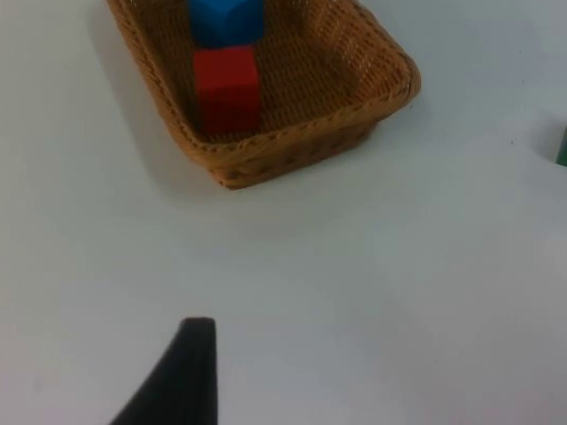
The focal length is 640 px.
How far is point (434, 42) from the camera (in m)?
0.623
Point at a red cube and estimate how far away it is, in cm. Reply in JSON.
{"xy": [227, 84], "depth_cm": 50.5}
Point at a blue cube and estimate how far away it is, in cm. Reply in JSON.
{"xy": [225, 6], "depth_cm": 57.1}
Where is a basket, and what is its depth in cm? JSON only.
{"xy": [336, 75], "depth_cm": 57.9}
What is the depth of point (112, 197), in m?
0.518
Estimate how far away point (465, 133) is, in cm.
54.5
